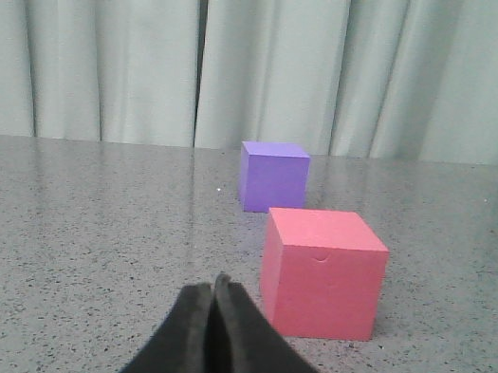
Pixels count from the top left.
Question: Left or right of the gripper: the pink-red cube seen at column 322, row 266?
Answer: Right

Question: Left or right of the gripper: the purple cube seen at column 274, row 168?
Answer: Right

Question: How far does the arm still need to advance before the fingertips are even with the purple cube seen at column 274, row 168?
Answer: 34.7 centimeters

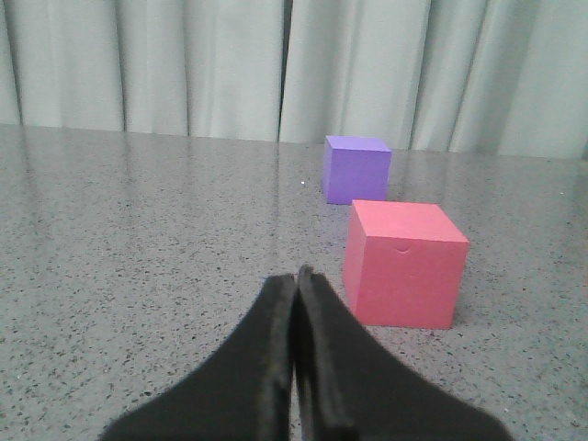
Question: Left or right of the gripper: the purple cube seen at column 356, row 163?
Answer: Right

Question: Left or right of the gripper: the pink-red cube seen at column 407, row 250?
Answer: Right

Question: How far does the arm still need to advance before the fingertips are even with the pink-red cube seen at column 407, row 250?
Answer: 13.8 centimeters

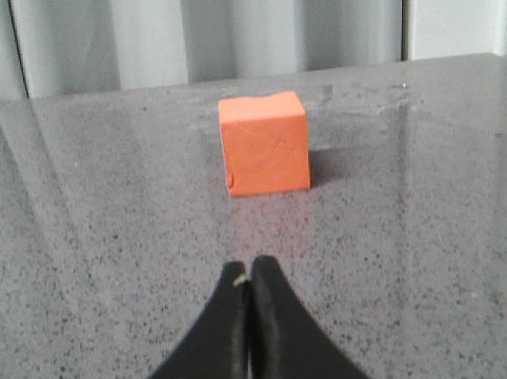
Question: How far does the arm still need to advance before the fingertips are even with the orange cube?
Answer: 24.1 centimeters

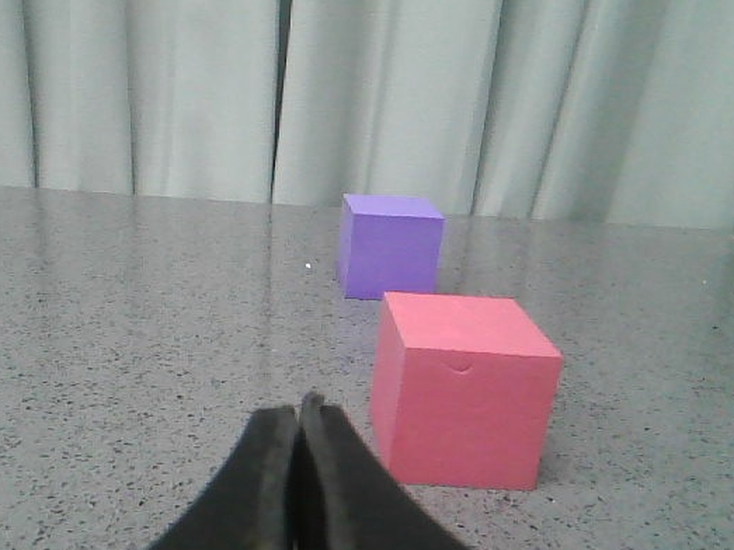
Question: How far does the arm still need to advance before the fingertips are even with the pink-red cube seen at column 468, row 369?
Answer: 13.8 centimeters

